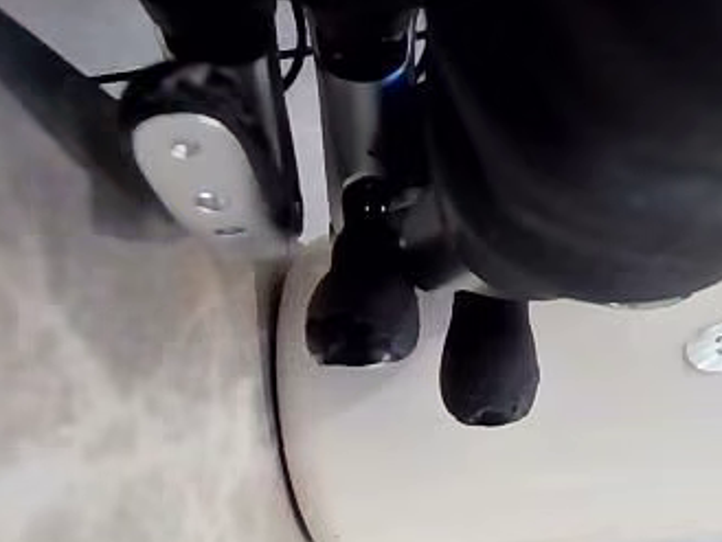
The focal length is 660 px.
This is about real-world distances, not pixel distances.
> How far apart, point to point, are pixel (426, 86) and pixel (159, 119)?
3.4 cm
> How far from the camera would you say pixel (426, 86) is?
6.7 cm
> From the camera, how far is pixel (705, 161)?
4.9 cm
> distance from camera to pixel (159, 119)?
8.3 cm
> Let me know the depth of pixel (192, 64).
8.3 cm
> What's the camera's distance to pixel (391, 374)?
11.4 cm
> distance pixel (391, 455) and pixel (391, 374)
1.5 cm
